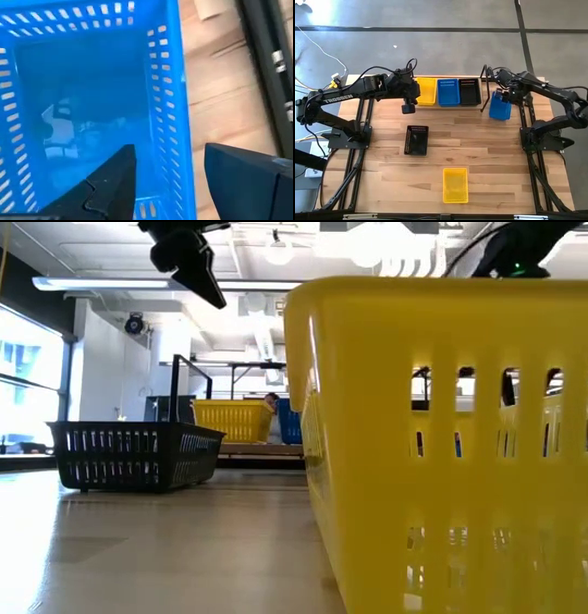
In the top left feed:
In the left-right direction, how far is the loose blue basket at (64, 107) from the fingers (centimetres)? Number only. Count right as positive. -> -6.8
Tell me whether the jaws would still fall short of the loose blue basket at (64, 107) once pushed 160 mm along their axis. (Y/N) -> N
